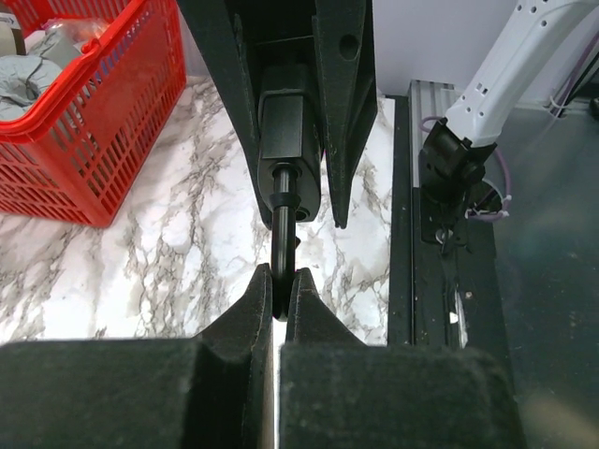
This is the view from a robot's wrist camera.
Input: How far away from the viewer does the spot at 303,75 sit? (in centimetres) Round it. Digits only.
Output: 16
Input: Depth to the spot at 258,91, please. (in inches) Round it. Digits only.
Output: 7
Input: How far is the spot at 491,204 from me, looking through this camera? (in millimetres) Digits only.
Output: 612
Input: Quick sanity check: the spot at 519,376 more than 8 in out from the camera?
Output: Yep
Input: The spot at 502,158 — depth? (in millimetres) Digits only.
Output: 671
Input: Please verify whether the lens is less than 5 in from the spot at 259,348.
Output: Yep
